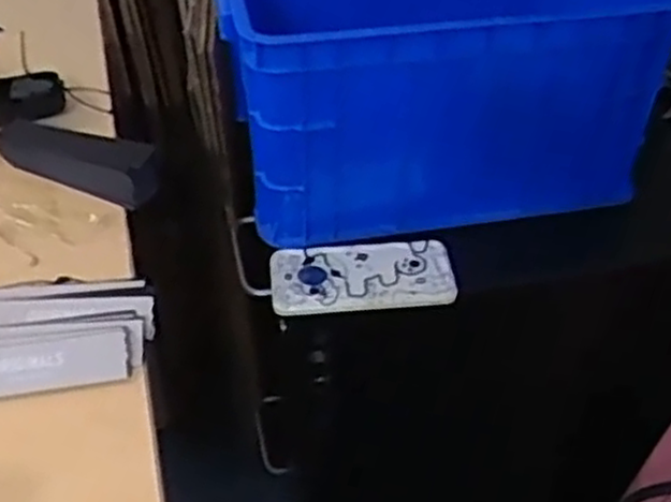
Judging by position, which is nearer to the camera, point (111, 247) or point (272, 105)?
point (111, 247)

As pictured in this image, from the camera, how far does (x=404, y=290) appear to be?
0.732 metres

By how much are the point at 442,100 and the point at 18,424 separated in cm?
41.6

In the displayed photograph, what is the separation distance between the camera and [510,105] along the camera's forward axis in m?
0.710

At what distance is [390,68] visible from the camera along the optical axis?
2.193ft

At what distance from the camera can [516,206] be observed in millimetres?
799

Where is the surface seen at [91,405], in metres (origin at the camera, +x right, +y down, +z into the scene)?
(-0.152, 0.097, 0.514)

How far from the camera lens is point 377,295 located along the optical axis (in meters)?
0.728

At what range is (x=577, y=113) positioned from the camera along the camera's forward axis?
0.726 m

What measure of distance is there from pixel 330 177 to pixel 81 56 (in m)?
0.304

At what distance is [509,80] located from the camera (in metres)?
0.695

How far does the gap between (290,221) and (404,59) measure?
7.66 inches

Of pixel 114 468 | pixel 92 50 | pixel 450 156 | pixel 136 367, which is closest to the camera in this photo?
pixel 114 468

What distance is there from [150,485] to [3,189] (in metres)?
0.319

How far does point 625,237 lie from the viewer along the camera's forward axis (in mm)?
799

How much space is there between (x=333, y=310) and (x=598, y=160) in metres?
0.292

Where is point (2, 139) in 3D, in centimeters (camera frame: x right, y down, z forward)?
(-27.4, -9.1, 68.8)

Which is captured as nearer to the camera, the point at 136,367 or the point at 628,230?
the point at 136,367

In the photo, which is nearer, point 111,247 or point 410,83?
point 111,247

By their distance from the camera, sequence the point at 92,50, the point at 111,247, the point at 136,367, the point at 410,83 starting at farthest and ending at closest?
the point at 92,50 > the point at 410,83 > the point at 111,247 > the point at 136,367

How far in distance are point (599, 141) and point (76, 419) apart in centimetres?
51.8

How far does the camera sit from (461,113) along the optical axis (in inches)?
27.86

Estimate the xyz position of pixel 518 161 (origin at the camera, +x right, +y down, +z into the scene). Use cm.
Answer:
(17.1, -8.4, 76.1)
